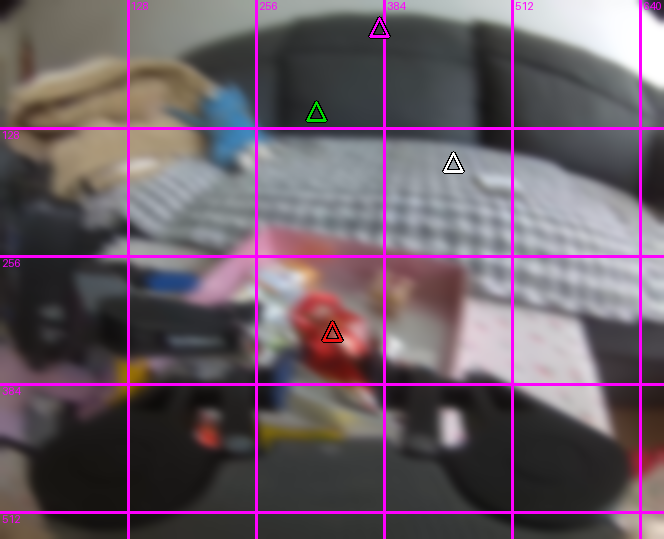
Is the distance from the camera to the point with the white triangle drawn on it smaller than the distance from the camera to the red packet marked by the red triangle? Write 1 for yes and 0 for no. 0
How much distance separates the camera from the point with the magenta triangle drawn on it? 66.6 cm
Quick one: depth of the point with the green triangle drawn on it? 76.6 cm
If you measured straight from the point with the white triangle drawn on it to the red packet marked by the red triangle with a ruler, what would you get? 54.7 cm
